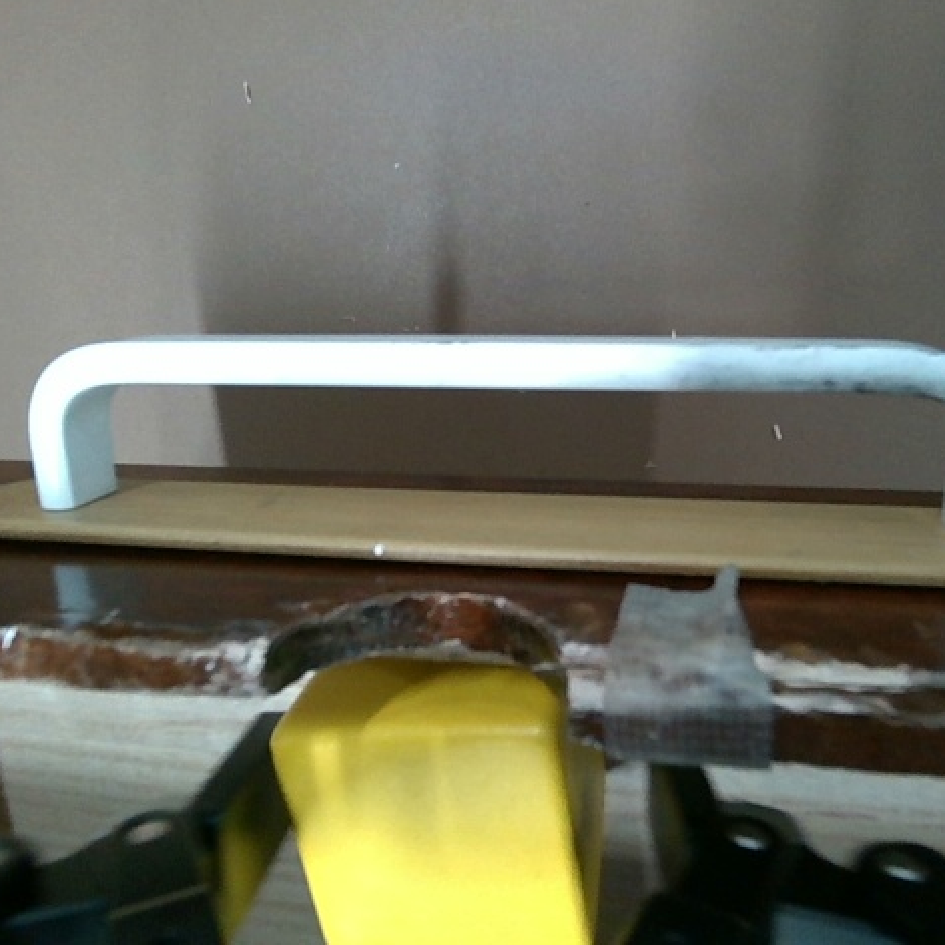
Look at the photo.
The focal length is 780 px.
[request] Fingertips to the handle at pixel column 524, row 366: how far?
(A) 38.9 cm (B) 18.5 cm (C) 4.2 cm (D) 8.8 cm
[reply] D
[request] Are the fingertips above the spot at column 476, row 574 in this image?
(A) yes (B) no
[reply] B
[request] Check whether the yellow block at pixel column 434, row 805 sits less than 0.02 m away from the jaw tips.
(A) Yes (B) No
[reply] B
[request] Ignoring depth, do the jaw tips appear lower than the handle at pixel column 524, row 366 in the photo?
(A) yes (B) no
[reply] A
